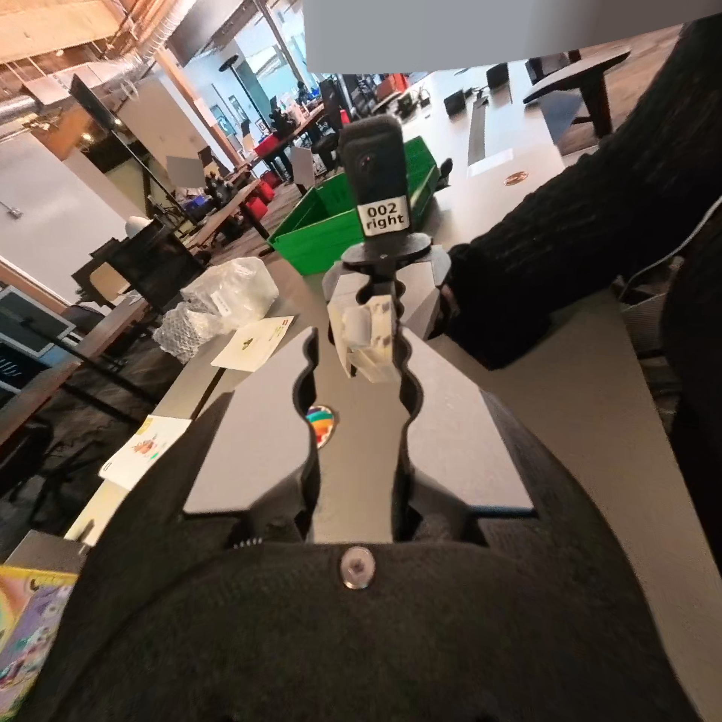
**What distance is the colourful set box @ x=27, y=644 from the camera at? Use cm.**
29.3 cm.

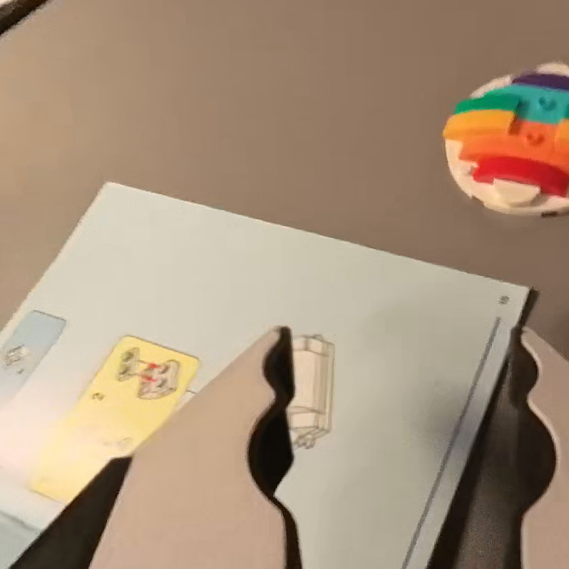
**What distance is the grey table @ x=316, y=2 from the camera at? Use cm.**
28.1 cm.

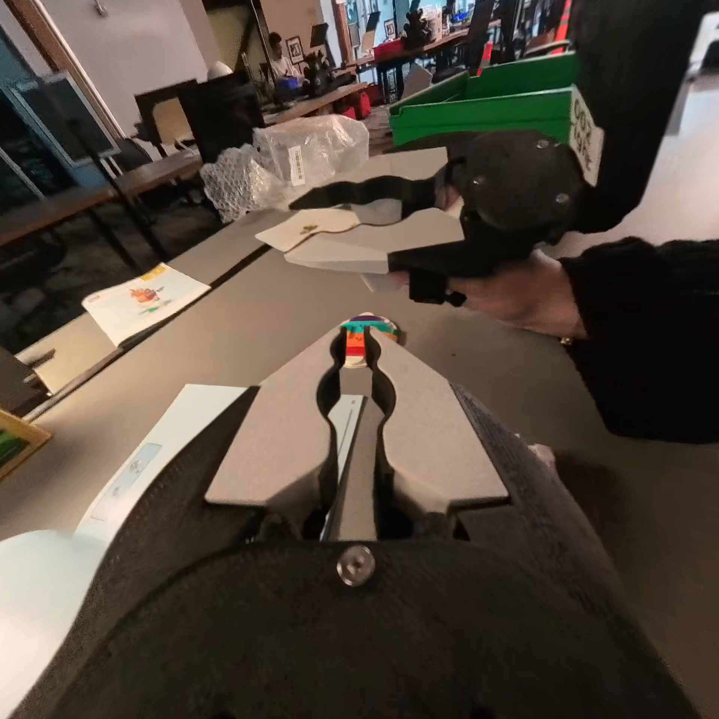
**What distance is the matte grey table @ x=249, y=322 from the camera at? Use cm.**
32.5 cm.

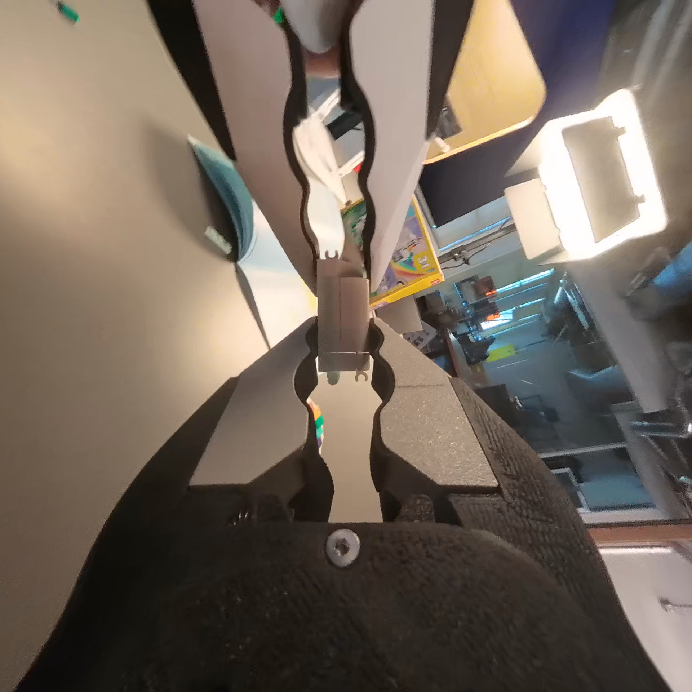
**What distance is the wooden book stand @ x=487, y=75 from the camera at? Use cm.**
47.5 cm.

